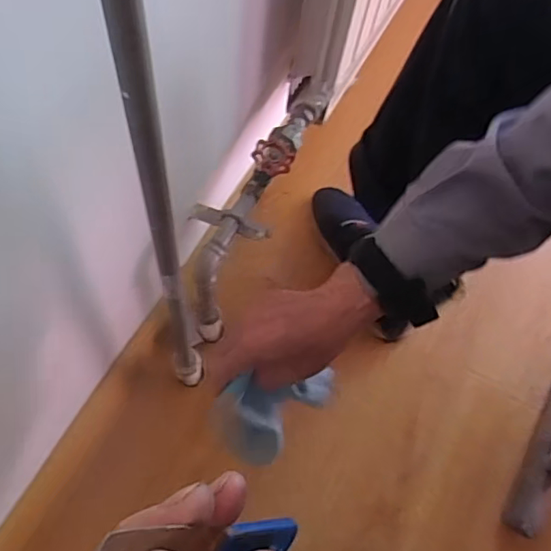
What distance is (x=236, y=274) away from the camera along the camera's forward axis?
821mm

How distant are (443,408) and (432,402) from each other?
0.051ft

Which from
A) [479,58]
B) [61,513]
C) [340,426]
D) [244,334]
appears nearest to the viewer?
[244,334]

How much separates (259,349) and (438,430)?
1.356 ft

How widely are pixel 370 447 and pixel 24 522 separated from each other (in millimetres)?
452

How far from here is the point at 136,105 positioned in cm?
30.1

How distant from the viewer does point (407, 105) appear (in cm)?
61.3

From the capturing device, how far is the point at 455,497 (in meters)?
0.716

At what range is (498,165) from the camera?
38.2 centimetres

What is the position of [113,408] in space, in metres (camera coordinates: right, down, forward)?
(-0.209, 0.171, 0.663)

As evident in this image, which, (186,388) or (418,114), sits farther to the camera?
(186,388)

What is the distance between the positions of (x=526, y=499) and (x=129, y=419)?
50.6 cm

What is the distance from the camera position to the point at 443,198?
1.322ft

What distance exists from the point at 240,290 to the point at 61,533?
412mm

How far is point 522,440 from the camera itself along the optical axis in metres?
0.757

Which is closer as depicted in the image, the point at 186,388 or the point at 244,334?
the point at 244,334

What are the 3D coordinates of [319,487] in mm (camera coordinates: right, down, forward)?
(52, 275, 712)

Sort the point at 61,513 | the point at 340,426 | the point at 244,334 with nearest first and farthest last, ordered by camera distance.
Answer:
the point at 244,334
the point at 61,513
the point at 340,426

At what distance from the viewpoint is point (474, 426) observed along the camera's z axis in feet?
2.500

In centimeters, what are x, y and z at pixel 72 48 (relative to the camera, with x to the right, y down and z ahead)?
(-16.1, -18.0, 40.3)

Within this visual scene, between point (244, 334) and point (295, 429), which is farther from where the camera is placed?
point (295, 429)

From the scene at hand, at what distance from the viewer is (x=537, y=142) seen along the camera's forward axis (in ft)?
1.228

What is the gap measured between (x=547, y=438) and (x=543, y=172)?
19.72 inches
